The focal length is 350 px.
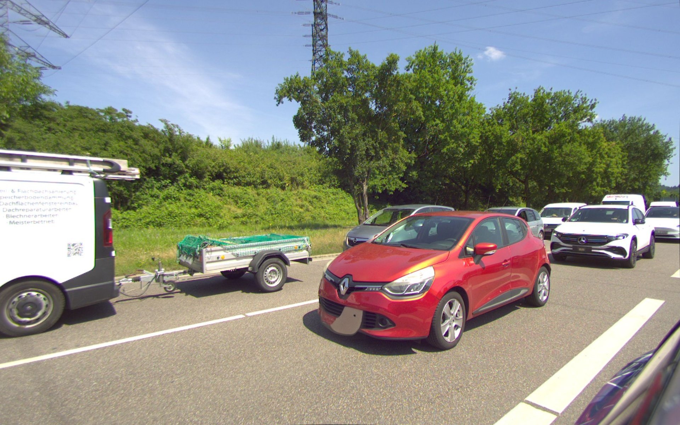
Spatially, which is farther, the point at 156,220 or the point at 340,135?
the point at 156,220

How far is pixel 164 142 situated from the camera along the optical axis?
18.9 meters

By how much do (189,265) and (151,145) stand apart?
14.0 m

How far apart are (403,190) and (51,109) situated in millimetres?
24200

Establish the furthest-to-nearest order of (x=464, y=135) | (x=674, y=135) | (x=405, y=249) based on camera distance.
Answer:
1. (x=674, y=135)
2. (x=464, y=135)
3. (x=405, y=249)

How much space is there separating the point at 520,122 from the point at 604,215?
21913 millimetres

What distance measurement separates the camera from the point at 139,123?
60.2 feet

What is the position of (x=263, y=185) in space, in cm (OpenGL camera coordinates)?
(-509, 158, -2495)

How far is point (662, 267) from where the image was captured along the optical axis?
8700 millimetres

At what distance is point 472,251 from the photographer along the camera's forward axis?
4.25m

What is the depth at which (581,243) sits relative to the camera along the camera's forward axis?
9.19m

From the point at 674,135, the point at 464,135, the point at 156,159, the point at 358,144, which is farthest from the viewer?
the point at 674,135

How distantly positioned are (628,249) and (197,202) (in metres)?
17.8

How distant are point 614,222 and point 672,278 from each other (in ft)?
7.28

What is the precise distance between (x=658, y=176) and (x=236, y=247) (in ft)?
230

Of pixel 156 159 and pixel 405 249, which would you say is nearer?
pixel 405 249

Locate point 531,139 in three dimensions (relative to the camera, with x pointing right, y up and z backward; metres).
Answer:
(14.59, 4.98, -26.15)

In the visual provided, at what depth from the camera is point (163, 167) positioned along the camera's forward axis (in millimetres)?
19275

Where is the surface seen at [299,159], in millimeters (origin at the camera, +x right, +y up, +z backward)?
(-2899, 3844, -28415)

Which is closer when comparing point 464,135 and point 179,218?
point 179,218

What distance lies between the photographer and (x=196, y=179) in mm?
20408

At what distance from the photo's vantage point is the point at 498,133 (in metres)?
26.0

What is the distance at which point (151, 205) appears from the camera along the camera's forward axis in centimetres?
1728
